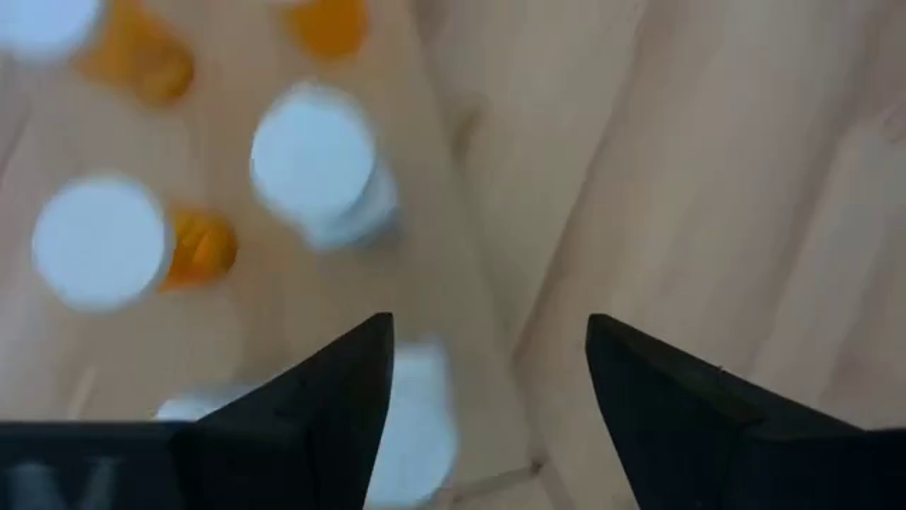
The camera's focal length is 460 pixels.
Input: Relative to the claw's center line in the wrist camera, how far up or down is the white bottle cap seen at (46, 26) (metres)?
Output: up: 0.078
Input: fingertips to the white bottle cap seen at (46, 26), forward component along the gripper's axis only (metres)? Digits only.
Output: 0.080
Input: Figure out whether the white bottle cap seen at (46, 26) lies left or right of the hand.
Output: left
